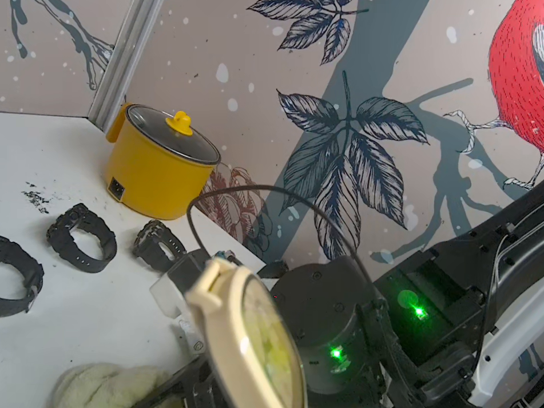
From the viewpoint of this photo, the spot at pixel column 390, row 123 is 67 centimetres away.
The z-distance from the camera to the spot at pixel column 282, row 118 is 74 centimetres.
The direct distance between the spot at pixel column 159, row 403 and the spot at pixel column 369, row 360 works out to 16 centimetres.
